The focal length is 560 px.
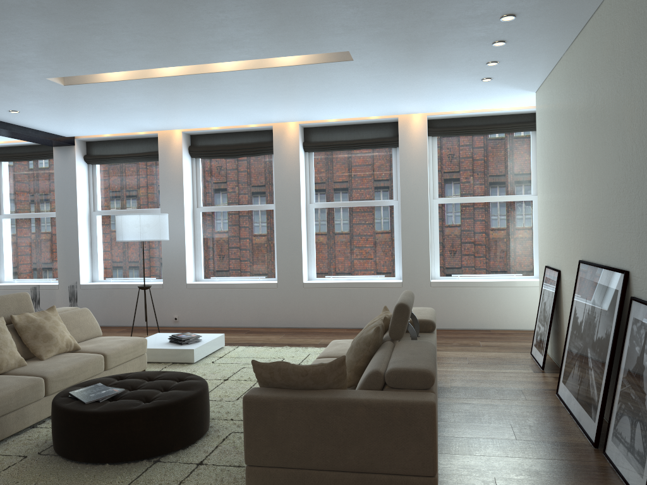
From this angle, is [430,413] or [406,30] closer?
[430,413]

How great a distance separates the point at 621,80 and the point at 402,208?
175 inches

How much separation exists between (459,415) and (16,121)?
670 centimetres

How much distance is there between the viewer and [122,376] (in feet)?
14.3

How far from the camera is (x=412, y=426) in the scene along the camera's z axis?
2.77 m

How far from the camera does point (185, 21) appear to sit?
4102mm

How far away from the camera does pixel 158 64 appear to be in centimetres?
513

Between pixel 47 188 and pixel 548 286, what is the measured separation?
8.00 metres

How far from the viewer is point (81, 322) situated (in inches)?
224

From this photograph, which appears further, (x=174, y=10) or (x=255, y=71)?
(x=255, y=71)

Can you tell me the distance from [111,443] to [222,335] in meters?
3.45

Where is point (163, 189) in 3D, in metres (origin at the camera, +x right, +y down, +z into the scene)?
(-2.46, -0.81, 8.64)

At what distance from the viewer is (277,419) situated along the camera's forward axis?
290 centimetres

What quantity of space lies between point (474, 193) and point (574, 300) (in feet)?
12.0

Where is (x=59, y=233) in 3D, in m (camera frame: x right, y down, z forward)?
(-4.26, -0.15, 9.02)

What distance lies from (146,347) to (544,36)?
475 cm

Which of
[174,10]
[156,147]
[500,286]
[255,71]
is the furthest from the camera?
[156,147]

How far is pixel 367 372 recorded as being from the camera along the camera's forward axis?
3102mm

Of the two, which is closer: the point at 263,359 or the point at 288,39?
the point at 288,39

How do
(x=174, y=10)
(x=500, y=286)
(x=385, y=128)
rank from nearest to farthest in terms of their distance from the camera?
(x=174, y=10), (x=500, y=286), (x=385, y=128)

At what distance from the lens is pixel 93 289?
893 centimetres

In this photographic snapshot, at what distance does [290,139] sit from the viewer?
8217 millimetres

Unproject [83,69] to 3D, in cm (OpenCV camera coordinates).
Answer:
(-224, -161, 522)
